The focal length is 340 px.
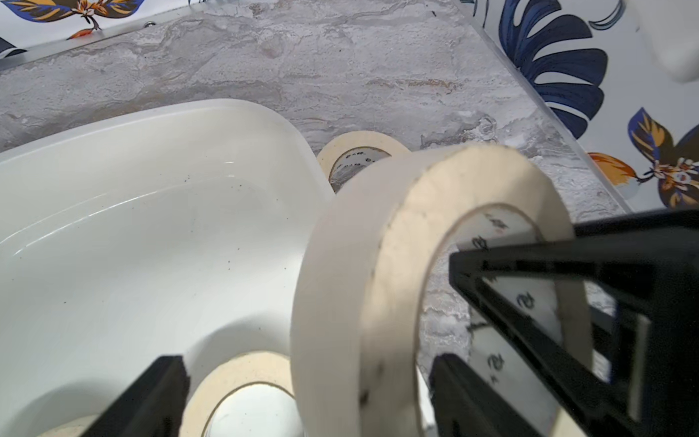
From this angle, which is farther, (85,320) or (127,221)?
(127,221)

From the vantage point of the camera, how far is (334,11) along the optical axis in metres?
0.429

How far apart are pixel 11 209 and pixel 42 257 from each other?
0.050 metres

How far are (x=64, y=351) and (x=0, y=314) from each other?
6.3cm

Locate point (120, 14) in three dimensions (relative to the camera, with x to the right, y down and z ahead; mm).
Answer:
(-284, -237, 365)

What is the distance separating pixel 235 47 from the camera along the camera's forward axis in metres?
0.381

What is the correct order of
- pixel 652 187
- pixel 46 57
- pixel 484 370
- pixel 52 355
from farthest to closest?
pixel 652 187
pixel 46 57
pixel 52 355
pixel 484 370

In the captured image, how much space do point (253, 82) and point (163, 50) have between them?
114 mm

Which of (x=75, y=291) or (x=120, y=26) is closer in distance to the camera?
(x=75, y=291)

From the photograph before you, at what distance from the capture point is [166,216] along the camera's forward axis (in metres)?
0.305

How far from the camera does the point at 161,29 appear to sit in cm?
36.6

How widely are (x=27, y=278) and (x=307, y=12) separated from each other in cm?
40.9

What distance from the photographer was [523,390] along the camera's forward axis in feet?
0.443

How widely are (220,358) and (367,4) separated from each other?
17.25 inches

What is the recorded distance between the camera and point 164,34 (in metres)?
0.365

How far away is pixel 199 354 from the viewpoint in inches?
11.10

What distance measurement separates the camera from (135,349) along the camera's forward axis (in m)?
0.272

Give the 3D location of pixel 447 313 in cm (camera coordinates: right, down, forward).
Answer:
(9.0, 8.2, 34.0)

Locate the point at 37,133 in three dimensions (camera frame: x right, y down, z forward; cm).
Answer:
(-32.1, -8.1, 30.2)

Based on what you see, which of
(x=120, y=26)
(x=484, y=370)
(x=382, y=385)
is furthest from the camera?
(x=120, y=26)

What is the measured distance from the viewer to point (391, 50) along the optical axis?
42.5 centimetres

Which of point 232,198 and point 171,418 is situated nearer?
point 171,418

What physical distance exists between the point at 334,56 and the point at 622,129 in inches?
14.31
